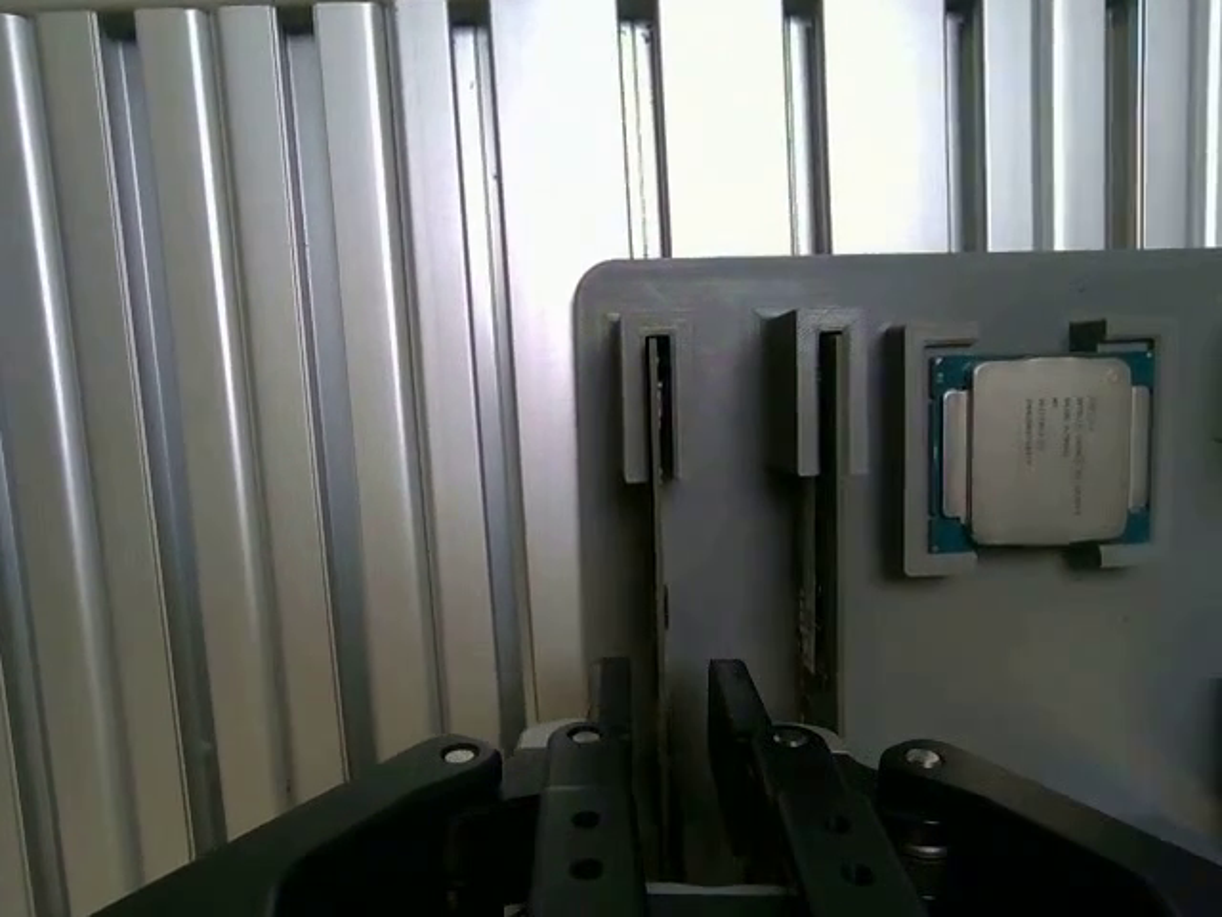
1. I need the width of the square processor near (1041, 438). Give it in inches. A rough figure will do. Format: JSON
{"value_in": 2}
